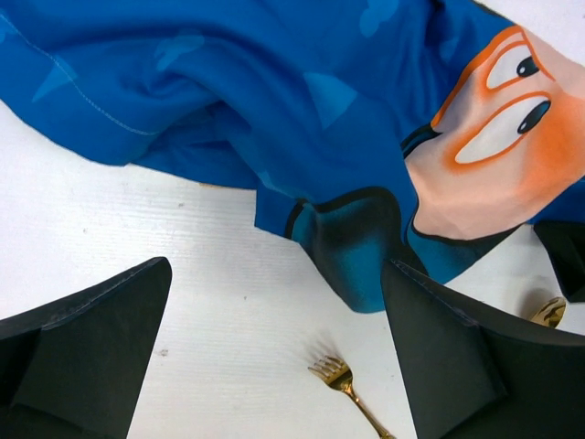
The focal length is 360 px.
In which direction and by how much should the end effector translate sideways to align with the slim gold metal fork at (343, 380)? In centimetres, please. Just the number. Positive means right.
5.6
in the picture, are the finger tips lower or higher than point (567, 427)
higher
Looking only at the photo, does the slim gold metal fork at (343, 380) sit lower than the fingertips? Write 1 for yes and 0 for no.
1
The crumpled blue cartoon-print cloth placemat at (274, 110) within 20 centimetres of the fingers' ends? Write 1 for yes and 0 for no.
1
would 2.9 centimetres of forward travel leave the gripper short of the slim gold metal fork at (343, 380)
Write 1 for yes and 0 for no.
0
